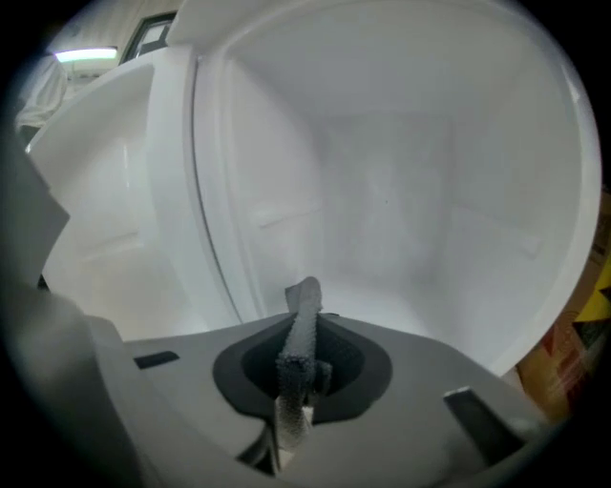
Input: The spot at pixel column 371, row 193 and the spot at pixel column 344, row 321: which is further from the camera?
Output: Probably the spot at pixel column 371, row 193.
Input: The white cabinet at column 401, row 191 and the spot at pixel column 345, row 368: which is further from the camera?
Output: Probably the white cabinet at column 401, row 191.
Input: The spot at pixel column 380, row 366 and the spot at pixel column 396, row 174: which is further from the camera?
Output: Probably the spot at pixel column 396, row 174.
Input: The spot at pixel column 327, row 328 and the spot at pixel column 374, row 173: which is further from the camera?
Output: Probably the spot at pixel column 374, row 173.
